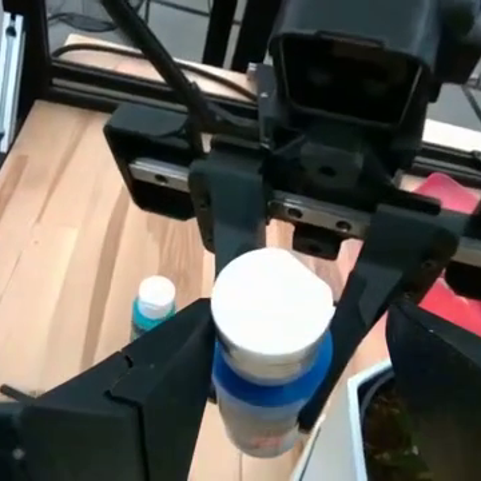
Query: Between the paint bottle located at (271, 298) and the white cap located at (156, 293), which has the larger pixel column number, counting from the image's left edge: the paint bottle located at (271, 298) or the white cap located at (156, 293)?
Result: The paint bottle
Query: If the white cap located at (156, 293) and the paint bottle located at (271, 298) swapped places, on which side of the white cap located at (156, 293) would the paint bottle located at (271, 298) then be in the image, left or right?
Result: Left
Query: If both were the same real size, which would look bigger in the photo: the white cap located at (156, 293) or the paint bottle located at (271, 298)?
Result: The paint bottle
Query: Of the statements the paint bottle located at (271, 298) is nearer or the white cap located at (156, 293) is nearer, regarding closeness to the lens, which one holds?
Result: The paint bottle is nearer
